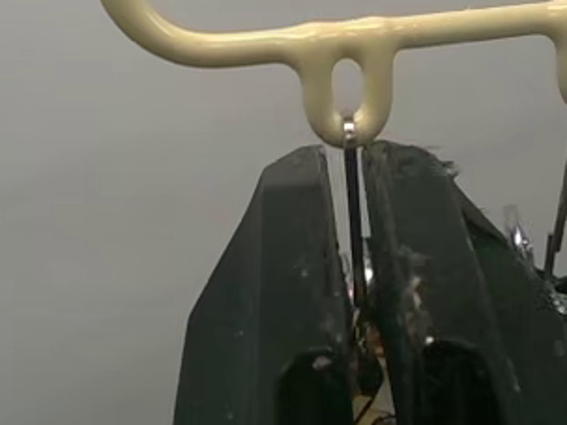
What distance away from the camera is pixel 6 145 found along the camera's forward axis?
0.739m

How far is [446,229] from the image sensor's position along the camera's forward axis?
0.253 feet

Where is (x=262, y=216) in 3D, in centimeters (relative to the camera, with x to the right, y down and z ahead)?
(-0.2, 0.0, 8.3)

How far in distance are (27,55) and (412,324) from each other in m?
0.701

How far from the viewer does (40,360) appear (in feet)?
2.847

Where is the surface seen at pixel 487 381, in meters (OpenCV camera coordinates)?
(0.017, 0.014, 0.064)

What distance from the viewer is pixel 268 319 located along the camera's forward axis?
7.0 centimetres

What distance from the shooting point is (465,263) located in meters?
0.073

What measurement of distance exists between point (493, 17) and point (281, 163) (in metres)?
0.056

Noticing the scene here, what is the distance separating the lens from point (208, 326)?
0.073 metres

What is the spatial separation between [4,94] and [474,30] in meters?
0.665

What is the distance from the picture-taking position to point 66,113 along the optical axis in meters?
0.735

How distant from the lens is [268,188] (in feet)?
0.293

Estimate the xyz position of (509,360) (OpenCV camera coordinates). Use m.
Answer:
(0.020, 0.013, 0.065)

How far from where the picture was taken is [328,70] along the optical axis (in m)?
0.121
